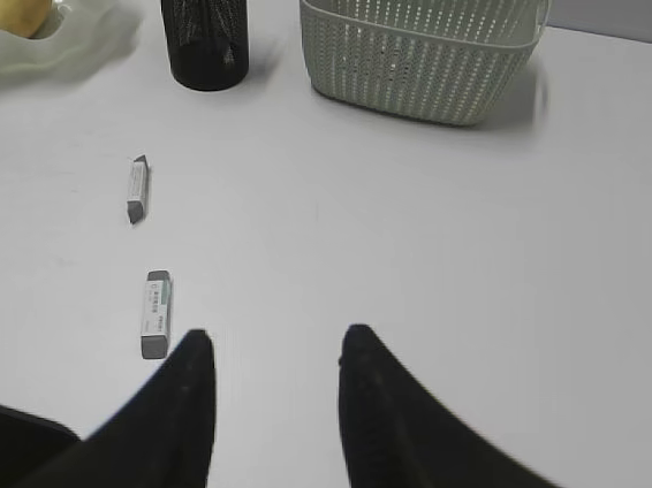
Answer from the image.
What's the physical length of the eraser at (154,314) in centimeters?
Tip to tip, the eraser at (154,314) measures about 6.2 cm.
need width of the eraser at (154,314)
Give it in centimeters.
To fit around the eraser at (154,314), the fingers should spread 1.8 cm.
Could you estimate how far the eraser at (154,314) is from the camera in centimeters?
The eraser at (154,314) is at a depth of 36.1 cm.
